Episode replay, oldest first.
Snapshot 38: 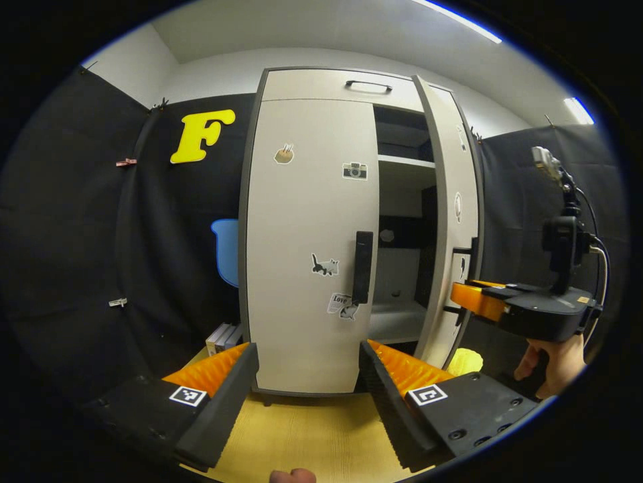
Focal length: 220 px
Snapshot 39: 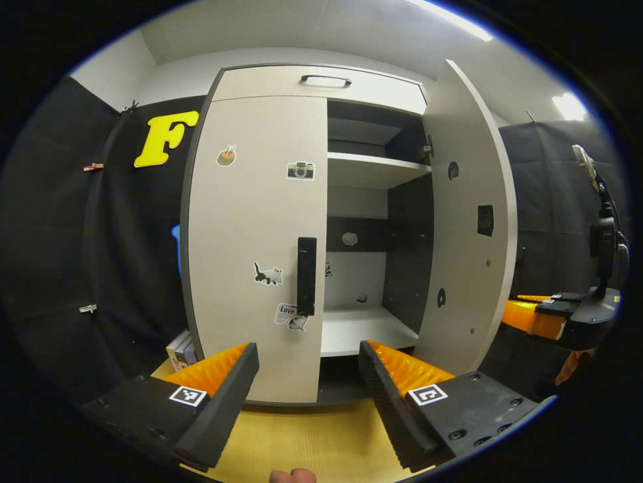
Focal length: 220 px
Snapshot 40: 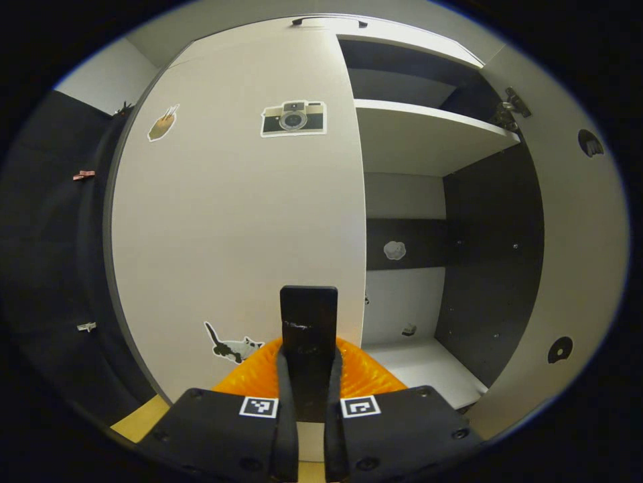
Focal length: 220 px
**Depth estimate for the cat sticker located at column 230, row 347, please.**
5.9 inches

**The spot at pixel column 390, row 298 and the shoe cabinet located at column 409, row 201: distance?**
9.7 inches

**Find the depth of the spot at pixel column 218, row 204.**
5.7 inches

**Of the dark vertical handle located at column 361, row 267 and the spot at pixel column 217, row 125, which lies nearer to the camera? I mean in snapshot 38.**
the dark vertical handle located at column 361, row 267

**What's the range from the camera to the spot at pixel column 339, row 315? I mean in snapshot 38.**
16.2 inches

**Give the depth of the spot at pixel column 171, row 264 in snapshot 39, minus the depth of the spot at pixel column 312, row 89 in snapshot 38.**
11.7 inches

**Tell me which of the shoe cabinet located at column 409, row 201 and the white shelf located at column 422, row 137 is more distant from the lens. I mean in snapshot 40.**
the shoe cabinet

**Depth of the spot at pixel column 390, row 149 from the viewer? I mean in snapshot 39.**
24.1 inches

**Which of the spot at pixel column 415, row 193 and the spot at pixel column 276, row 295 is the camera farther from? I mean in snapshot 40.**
the spot at pixel column 415, row 193

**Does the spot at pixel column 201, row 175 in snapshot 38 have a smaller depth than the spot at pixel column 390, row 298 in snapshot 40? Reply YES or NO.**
NO

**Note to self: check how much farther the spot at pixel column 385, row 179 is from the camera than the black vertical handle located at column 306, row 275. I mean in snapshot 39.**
8.1 inches

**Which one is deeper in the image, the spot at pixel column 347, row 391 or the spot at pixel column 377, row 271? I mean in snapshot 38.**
the spot at pixel column 377, row 271

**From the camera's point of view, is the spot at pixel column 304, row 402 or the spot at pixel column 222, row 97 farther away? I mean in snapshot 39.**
the spot at pixel column 304, row 402

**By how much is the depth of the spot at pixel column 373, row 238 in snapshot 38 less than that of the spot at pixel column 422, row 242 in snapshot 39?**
3.3 inches

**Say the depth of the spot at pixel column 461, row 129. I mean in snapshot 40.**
7.5 inches

